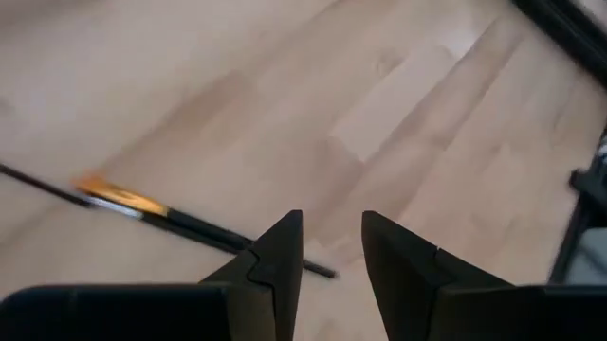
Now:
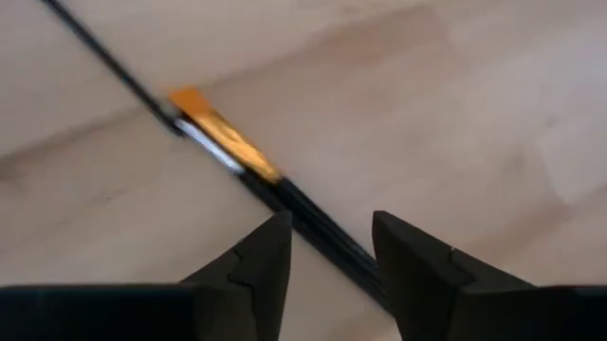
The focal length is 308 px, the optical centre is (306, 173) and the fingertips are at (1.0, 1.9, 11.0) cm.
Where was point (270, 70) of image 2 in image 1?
[141, 147]
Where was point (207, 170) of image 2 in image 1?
[119, 223]
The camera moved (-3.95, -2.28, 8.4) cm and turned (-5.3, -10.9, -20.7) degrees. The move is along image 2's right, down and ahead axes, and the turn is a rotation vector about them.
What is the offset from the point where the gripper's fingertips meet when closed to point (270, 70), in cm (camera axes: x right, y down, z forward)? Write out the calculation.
Match in image 1: (141, 147)
Lens distortion: small
With the camera's turn undone = (141, 147) rotated by (5.3, 10.9, 20.7) degrees = (230, 78)
Shift in x = 230 - 270 = -40 px
Pixels from centre = 230 - 306 = -76 px
Depth = (focal length * move right - pixels from centre * move ahead) / shift = (308 * (-3.95) - (-76) * 8.4) / (-40) = (-1216.6 - (-638.4)) / (-40) = -578.2 / (-40) = 14.5 cm
Right of the camera = (x - centre x) * depth / focal length = (270 - 306) * 14.5 / 308 = -1.7 cm
Down from the camera = (y - centre y) * depth / focal length = (70 - 173) * 14.5 / 308 = -4.8 cm
Offset = (right, down, depth) - fingertips = (-1.7, -4.8, 14.5) - (1.0, 1.9, 11.0) = (-2.7, -6.7, 3.5) cm
Between the fingers? no
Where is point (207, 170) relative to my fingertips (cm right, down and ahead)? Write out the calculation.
Match in image 1: (119, 223)
Lens distortion: small
With the camera's turn undone = (119, 223) rotated by (5.3, 10.9, 20.7) degrees = (191, 139)
Shift in y = 139 - 170 = -31 px
Pixels from centre = 139 - 173 = -34 px
Depth = (focal length * move down - pixels from centre * move ahead) / shift = (308 * (-2.28) - (-34) * 8.4) / (-31) = (-702.24 - (-285.6)) / (-31) = -416.64 / (-31) = 13.4 cm
Right of the camera = (x - centre x) * depth / focal length = (207 - 306) * 13.4 / 308 = -4.3 cm
Down from the camera = (y - centre y) * depth / focal length = (170 - 173) * 13.4 / 308 = -0.1 cm
Offset = (right, down, depth) - fingertips = (-4.3, -0.1, 13.4) - (1.0, 1.9, 11.0) = (-5.3, -2.0, 2.4) cm
Between the fingers? no
